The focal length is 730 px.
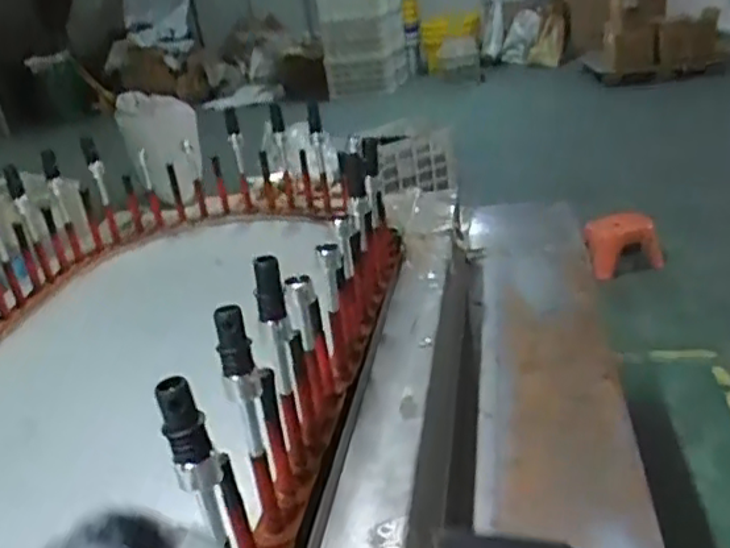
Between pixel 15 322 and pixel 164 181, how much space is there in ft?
2.32

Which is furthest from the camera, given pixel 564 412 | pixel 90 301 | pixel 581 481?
pixel 90 301

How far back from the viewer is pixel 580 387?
133.1cm

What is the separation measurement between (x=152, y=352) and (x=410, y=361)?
733 mm

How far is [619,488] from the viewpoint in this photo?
1078 mm

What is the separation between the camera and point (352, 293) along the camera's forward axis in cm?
113.9

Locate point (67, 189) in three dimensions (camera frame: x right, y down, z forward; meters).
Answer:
(-0.664, -0.190, 1.639)

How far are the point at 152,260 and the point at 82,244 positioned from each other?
0.594 feet

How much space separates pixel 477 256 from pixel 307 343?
51.50 inches

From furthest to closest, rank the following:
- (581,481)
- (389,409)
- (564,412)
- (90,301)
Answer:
(90,301), (564,412), (581,481), (389,409)

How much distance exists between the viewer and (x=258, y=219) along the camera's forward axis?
1886mm

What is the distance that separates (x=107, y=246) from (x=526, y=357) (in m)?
1.02

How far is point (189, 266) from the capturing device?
1.67m

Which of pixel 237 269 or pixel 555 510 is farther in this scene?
pixel 237 269

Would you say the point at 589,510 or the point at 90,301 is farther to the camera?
the point at 90,301

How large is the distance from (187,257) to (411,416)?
0.88 metres

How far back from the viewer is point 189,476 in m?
0.56

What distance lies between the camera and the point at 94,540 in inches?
12.18

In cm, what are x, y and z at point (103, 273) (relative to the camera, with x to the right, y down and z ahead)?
(-57.0, -0.1, 160.0)

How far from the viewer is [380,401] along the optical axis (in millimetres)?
1002

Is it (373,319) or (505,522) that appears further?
(373,319)

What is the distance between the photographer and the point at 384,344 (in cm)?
112.6

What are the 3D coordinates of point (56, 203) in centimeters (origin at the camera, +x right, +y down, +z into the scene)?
(-67.6, -15.4, 160.6)
